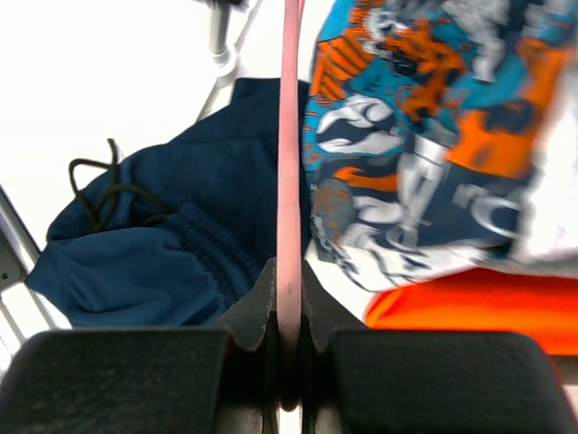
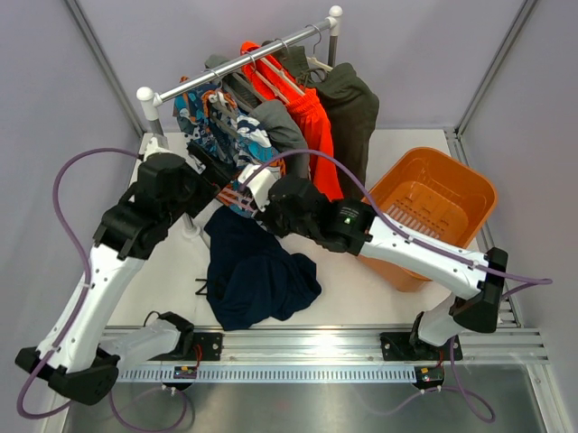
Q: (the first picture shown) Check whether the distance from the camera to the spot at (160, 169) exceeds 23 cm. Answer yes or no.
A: yes
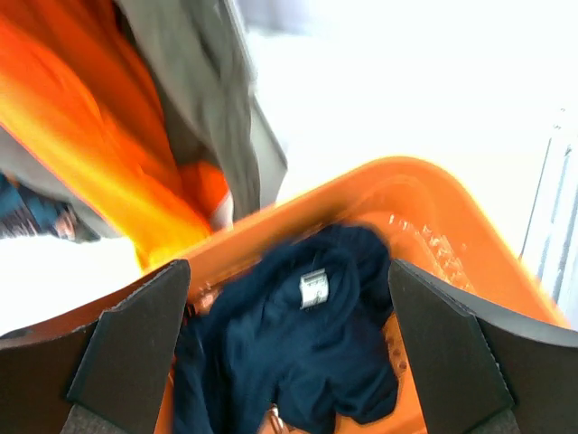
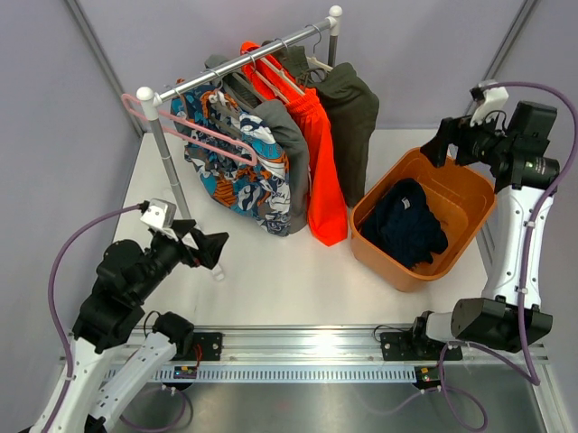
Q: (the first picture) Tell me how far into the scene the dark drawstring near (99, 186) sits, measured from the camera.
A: 36.9 cm
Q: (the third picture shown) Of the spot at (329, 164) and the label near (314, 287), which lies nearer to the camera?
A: the label near (314, 287)
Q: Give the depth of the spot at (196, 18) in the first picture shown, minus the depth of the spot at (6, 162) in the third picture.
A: 12.9 cm
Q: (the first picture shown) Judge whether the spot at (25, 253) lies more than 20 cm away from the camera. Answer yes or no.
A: yes
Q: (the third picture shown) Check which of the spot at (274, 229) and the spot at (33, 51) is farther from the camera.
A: the spot at (274, 229)
